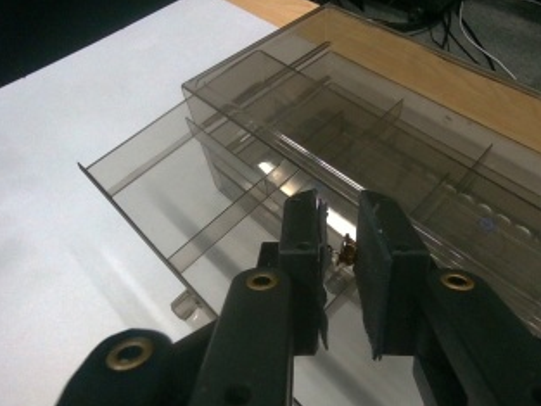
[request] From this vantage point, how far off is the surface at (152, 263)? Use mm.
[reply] 284mm
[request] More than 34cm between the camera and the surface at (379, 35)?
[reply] no
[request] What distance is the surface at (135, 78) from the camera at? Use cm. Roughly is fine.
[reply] 42cm
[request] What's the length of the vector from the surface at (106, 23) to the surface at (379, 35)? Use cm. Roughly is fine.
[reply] 48cm
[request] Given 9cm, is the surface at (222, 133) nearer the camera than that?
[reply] no
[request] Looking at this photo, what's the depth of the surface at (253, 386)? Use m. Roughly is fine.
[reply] 0.05m
